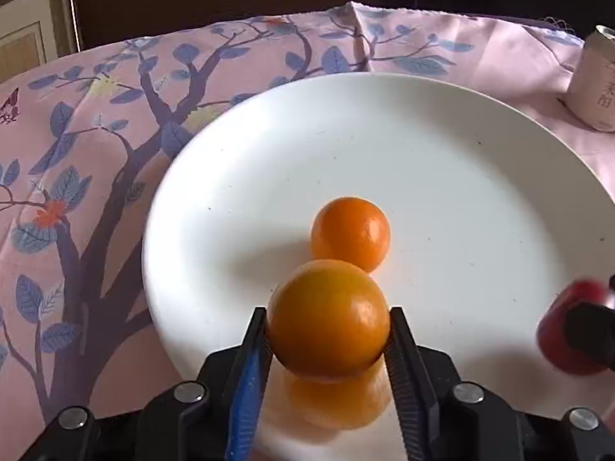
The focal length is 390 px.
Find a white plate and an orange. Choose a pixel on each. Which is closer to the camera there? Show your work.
White plate: at (495, 211), depth ≈ 22.2 cm
Orange: at (351, 228), depth ≈ 16.7 cm
Compare the depths: 16.7 < 22.2
Closer to the camera: orange
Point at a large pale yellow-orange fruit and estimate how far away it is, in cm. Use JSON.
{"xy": [347, 404], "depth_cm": 11.6}
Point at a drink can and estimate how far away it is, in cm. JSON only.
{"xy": [601, 86], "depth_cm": 27.0}
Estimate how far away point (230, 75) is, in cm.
31.1
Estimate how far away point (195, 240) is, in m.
0.18
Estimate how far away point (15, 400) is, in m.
0.13
